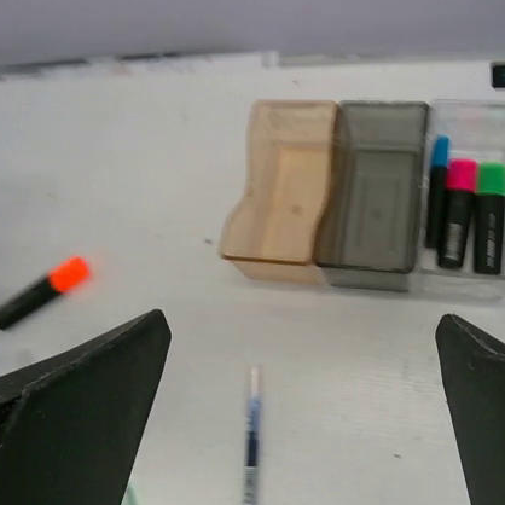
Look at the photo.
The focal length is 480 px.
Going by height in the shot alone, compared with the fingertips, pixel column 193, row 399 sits lower.
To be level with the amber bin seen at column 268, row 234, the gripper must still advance 24 cm.
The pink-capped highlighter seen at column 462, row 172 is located 33 cm from the end effector's fingertips.
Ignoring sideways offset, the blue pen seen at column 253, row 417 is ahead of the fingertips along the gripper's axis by 8 cm.
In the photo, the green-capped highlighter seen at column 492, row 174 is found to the right of the gripper.
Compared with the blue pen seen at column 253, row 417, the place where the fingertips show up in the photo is higher.
